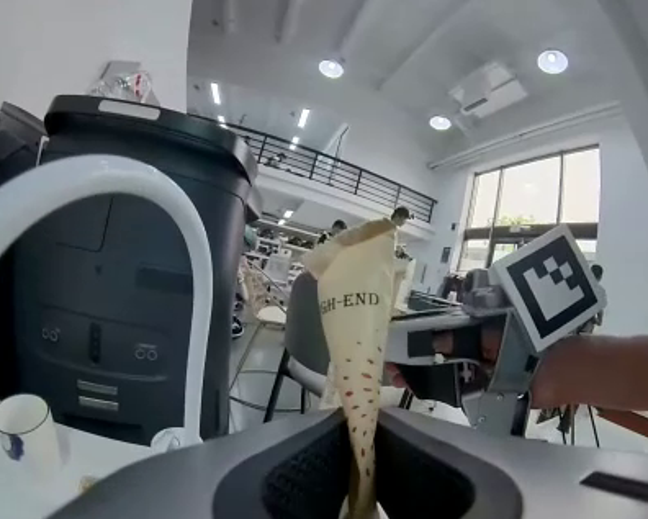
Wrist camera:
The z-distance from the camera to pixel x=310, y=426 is 78 mm.
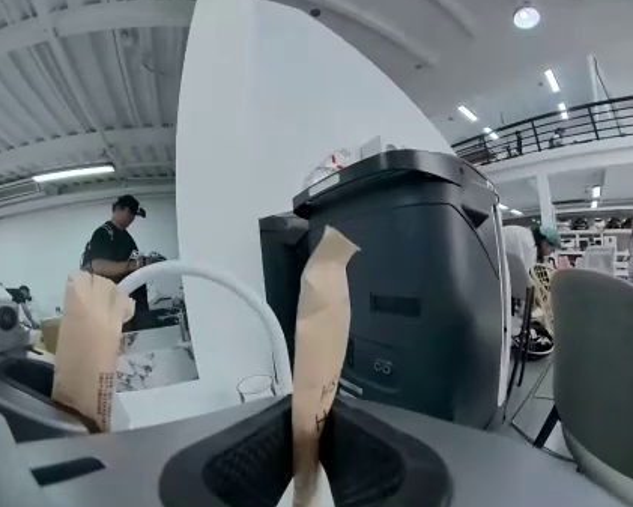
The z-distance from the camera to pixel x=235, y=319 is 629 mm.
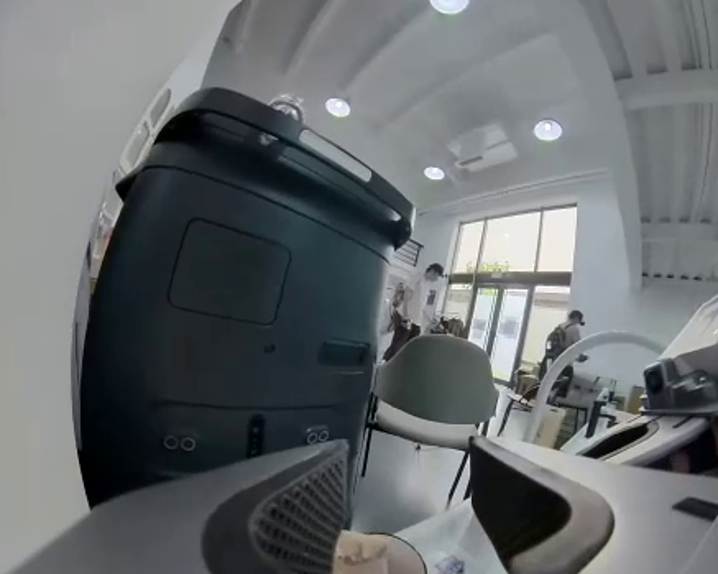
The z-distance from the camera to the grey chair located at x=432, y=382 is 680 mm.
